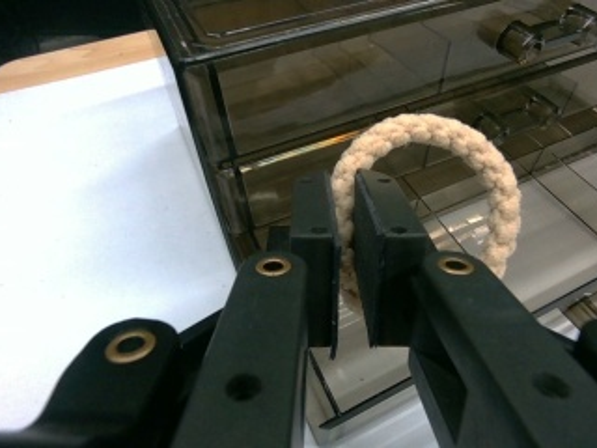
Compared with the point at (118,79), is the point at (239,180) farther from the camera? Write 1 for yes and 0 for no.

0

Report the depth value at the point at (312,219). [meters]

Measured from the camera, the point at (312,219) is 0.088 m away.

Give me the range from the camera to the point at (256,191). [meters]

The point at (256,191) is at a depth of 0.133 m.

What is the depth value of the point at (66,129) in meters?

In this image, the depth of the point at (66,129) is roughly 0.264 m.

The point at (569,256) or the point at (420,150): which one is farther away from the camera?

Looking at the point at (569,256) and the point at (420,150), the one further back is the point at (569,256).

